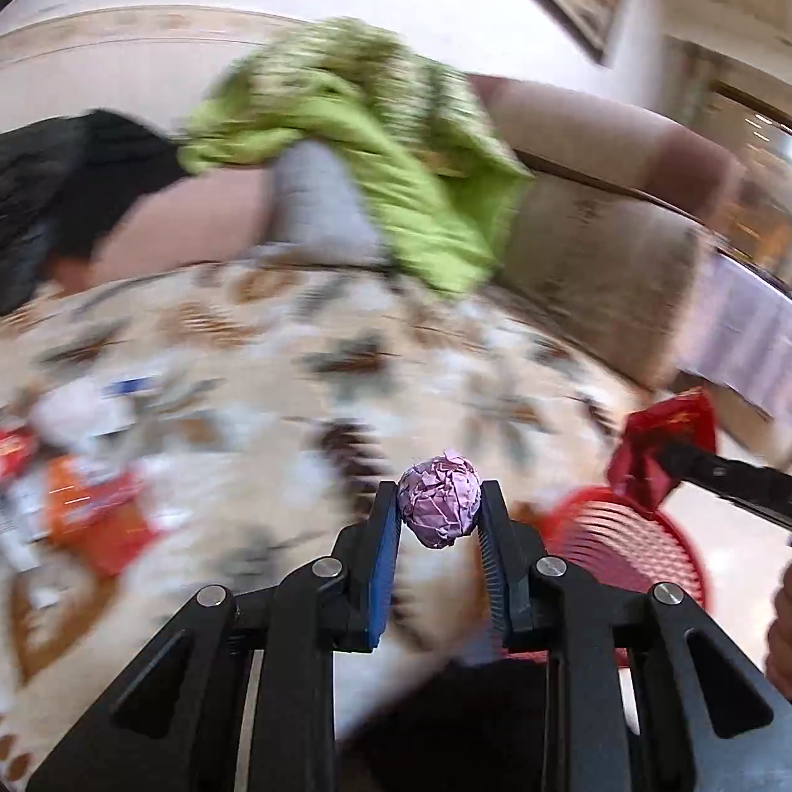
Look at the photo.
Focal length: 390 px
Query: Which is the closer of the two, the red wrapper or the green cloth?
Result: the red wrapper
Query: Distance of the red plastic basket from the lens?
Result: 0.38m
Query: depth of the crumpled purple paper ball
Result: 0.11m
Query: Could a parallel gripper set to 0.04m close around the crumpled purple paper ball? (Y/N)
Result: Y
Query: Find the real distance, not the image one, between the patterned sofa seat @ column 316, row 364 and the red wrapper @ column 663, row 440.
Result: 0.37m
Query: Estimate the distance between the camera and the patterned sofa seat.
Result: 0.44m
